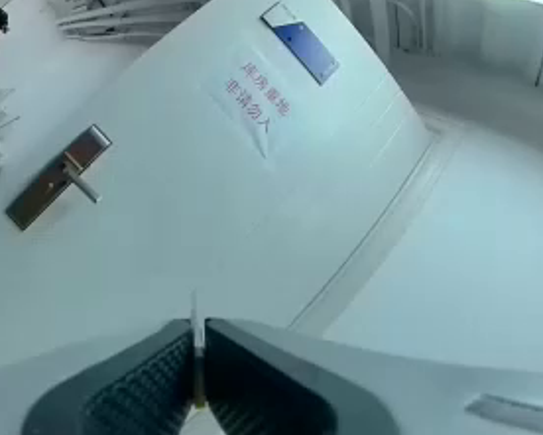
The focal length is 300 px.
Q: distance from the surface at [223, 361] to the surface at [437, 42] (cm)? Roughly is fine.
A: Straight line: 173 centimetres.
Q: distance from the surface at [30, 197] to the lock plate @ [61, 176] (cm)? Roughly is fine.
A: Straight line: 10 centimetres.
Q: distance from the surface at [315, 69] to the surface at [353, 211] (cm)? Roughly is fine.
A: Straight line: 47 centimetres.
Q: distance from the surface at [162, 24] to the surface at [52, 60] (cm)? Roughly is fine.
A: Straight line: 226 centimetres.
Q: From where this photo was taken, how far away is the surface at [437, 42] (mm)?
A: 1305 millimetres or so.
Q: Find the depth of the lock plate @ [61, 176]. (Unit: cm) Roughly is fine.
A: Estimated at 61 centimetres.
